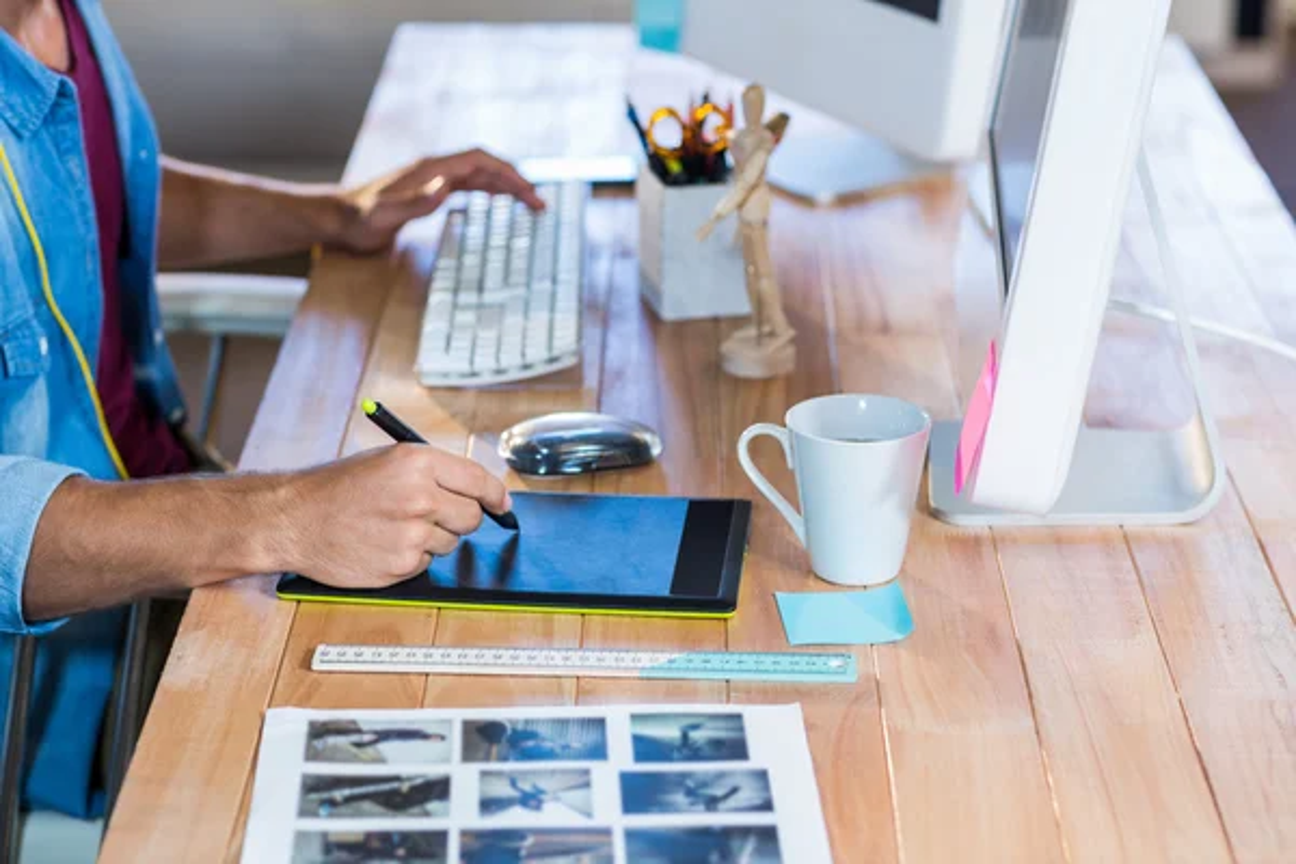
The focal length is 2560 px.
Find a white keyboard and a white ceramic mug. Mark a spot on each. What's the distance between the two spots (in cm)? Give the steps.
White keyboard: pixel (506, 290), depth ≈ 193.9 cm
White ceramic mug: pixel (849, 480), depth ≈ 151.1 cm
Offset in the image plane ≈ 26.4 cm
Depth offset = 193.9 - 151.1 = 42.8 cm
Total distance = sqrt(offset in the image plane^2 + depth offset^2) = sqrt(26.4^2 + 42.8^2) = 50.3 cm
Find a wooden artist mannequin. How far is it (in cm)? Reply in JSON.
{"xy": [754, 234], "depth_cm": 181.0}
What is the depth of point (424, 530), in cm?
153.3
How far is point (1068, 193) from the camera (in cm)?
139.2
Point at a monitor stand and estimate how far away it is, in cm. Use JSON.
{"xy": [1113, 454], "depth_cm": 168.8}
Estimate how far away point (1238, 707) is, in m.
1.44
